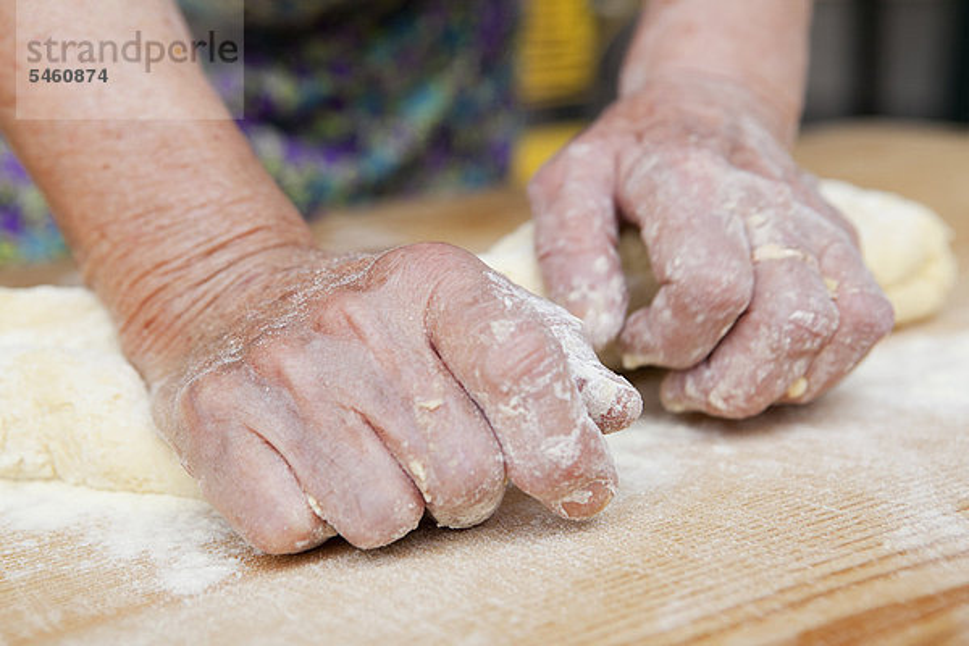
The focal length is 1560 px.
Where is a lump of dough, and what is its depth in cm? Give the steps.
Position in the image: (879, 231)
Edges: (491, 267), (950, 247)
Size in pixels = √((950 - 491)² + (267 - 247)²) = 459 px
Real size ≈ 16.0 cm
Distance = focal length × real size / size in pixels = 1560 × 16.0 / 459 = 54.4 cm
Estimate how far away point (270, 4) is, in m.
0.66
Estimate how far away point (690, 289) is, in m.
0.43
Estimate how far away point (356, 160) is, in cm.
75.3
